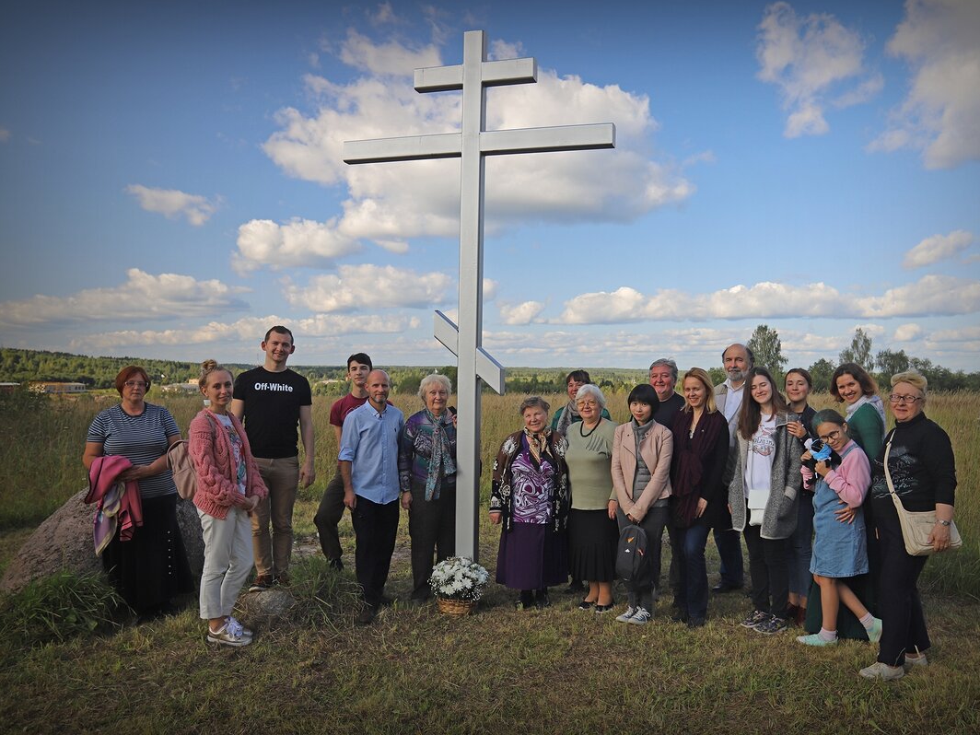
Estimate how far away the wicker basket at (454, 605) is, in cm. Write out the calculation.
Opposite edges: (436, 602), (475, 605)
Physical size: about 28.7 cm
Apparent size = sqrt((475 - 436)^2 + (605 - 602)^2) = 39 px
Focal length: about 720 px
Distance = focal length * physical size / apparent size = 720 * 28.7 / 39 = 529.8 cm
